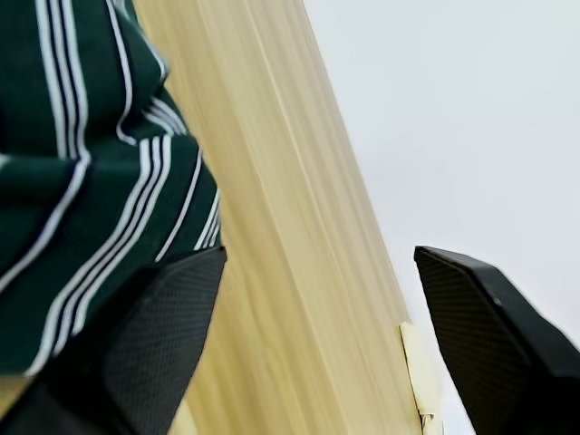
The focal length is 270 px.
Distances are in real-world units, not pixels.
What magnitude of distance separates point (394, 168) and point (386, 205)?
3.10 inches

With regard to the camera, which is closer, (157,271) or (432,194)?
(157,271)

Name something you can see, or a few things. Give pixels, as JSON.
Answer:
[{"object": "T-shirt", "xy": [82, 171]}]

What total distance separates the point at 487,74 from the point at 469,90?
0.121 feet

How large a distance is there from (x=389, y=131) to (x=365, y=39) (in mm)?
190

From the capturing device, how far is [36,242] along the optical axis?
98 mm

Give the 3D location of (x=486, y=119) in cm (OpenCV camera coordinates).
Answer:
(36.1, -21.2, 51.6)

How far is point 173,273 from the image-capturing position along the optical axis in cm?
6.7

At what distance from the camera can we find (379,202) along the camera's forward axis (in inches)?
23.56

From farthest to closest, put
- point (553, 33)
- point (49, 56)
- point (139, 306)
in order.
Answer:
point (553, 33) → point (49, 56) → point (139, 306)

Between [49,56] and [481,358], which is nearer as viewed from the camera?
[481,358]

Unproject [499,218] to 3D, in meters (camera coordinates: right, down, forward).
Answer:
(0.397, -0.026, 0.530)

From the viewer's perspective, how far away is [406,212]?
0.58m

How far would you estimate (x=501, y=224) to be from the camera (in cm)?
53.0

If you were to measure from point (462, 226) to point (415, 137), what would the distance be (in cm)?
20.1

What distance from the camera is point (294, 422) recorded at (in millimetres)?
197

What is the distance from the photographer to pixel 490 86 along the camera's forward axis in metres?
0.51

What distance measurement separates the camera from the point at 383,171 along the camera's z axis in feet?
1.92
